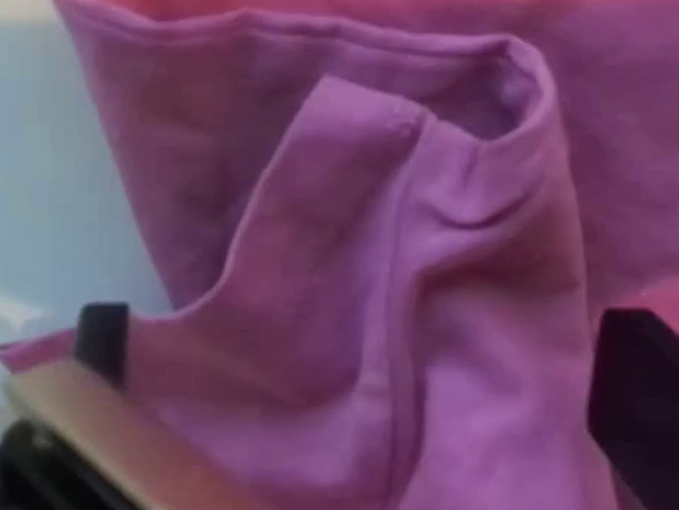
estimated depth of the pink t-shirt seen at <494, 261>: 17.2 centimeters
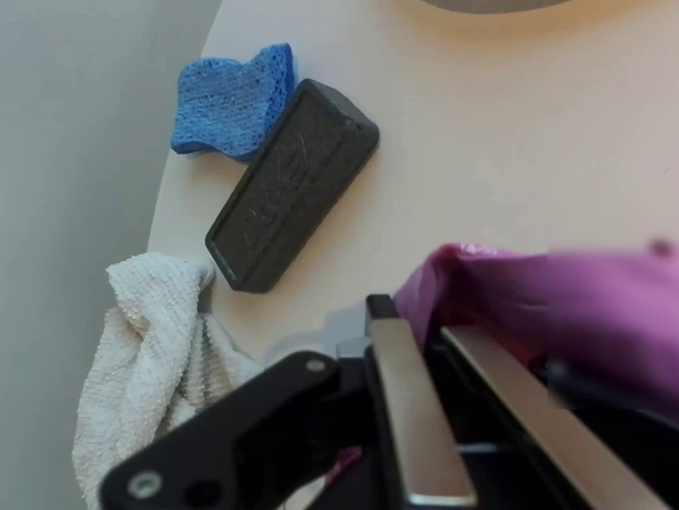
estimated depth of the nubbly white towel seen at <138, 369>: 31.4 centimeters
